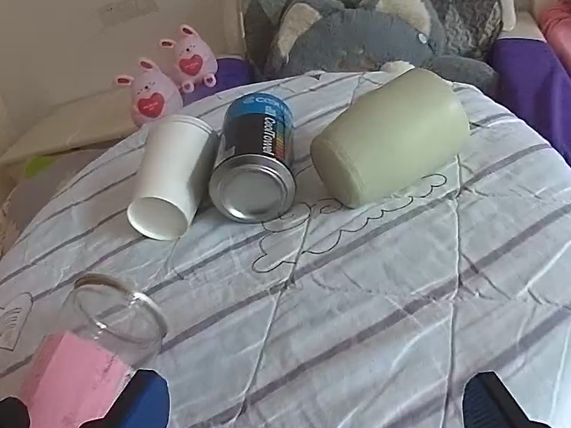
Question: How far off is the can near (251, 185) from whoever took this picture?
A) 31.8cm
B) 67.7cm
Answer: A)

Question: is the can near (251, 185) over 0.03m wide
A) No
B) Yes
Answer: B)

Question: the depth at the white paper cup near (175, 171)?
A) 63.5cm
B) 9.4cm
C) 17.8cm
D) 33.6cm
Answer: D)

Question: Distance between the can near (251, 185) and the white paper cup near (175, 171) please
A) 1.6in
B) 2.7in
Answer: B)

